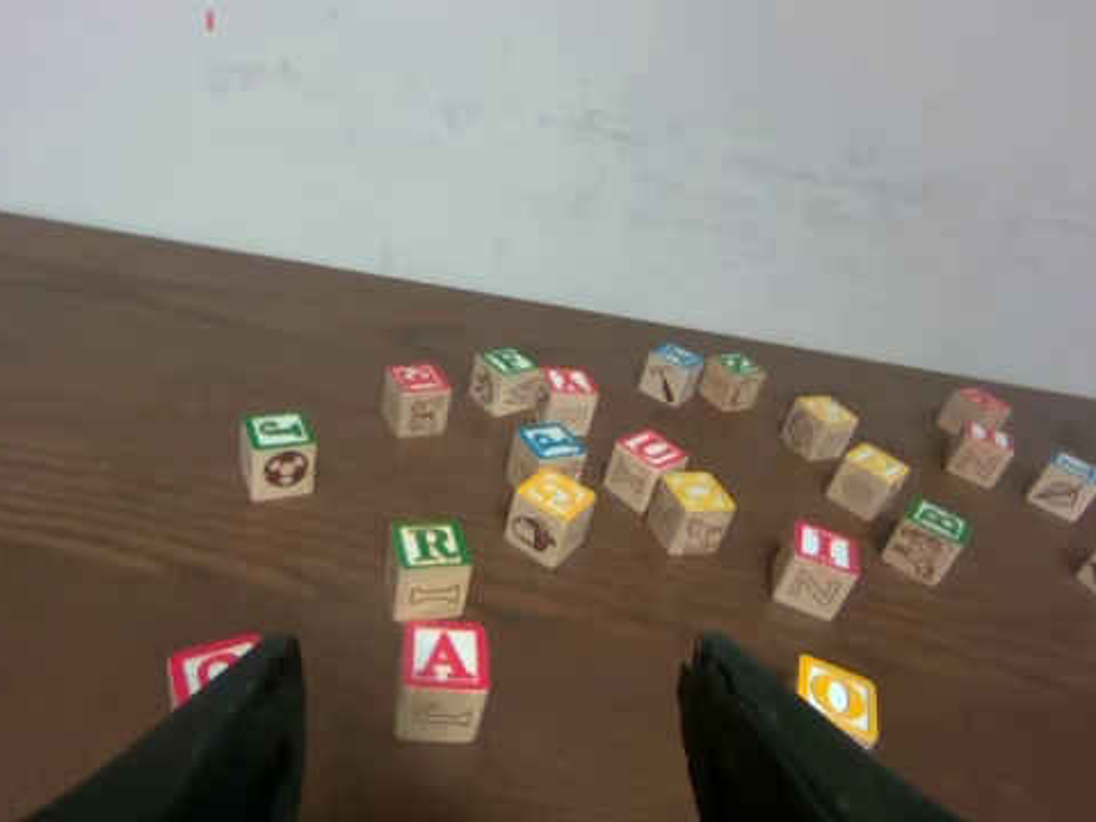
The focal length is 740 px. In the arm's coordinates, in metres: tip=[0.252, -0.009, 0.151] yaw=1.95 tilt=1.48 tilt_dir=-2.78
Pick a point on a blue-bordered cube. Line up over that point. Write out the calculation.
Blue-bordered cube: at (549, 448)
Spot straight below the gripper: below the image
Gap right in the image: about 0.055 m
Gap up in the image: about 0.255 m
Image right, in the arm's axes = (cos(yaw), sin(yaw)) = (cos(1.95), sin(1.95)) = (-0.370, 0.929)
Image up, in the arm's axes = (-sin(yaw), cos(yaw)) = (-0.929, -0.370)
Move = gap right * image right + gap up * image up = 0.055 * (-0.370, 0.929) + 0.255 * (-0.929, -0.370) = (-0.257, -0.043) m
Target = tip + move = (0.252, -0.009) + (-0.257, -0.043) = (-0.005, -0.052) m
Distance to move = sqrt((-0.257)^2 + (-0.043)^2) = 0.261 m
Already lined up (within 0.02 m)? 0.261 >= 0.02, so no
